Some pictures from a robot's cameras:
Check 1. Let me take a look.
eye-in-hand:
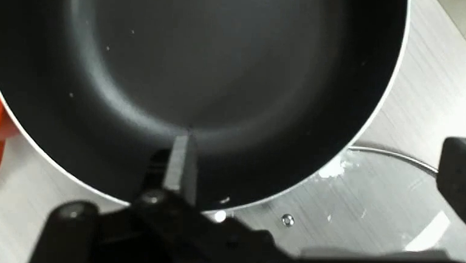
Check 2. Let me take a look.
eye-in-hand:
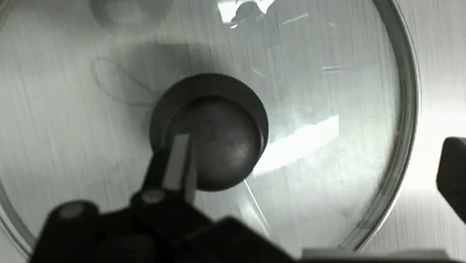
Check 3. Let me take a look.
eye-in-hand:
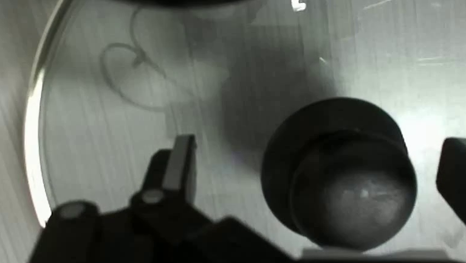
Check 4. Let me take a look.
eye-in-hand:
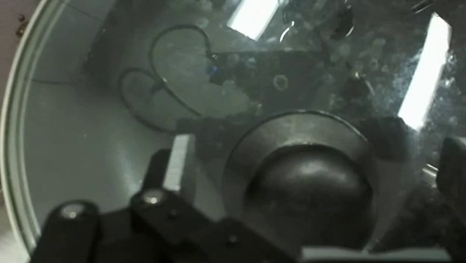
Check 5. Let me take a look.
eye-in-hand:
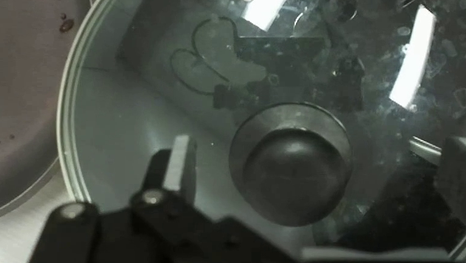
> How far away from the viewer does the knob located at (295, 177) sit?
Around 198 millimeters.
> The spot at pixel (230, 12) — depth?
Around 212 millimeters.
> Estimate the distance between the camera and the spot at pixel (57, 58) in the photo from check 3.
Around 184 millimeters.
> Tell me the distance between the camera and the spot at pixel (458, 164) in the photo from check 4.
Around 150 millimeters.
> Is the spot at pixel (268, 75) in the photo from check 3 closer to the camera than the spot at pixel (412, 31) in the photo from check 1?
Yes.
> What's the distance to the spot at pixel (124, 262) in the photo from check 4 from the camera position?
Around 114 millimeters.
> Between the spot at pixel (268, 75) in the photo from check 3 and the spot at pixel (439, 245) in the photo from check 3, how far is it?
Around 131 millimeters.
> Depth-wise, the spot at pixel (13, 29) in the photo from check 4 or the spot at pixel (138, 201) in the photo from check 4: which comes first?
The spot at pixel (138, 201) in the photo from check 4.
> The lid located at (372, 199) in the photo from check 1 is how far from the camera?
Around 363 millimeters.
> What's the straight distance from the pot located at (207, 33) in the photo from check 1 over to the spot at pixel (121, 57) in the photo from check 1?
Around 72 millimeters.
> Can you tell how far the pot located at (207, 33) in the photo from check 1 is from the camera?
Around 350 millimeters.
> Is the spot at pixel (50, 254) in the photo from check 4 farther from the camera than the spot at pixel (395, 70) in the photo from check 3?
No.
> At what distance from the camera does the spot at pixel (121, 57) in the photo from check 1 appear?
Around 356 millimeters.
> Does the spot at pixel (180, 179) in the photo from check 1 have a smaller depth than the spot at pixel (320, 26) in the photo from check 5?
Yes.
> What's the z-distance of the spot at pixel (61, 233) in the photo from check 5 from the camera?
Around 102 millimeters.
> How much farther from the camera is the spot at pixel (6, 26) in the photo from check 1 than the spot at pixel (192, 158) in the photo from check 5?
129 millimeters.
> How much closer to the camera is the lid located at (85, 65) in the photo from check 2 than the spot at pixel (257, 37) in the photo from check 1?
107 millimeters.
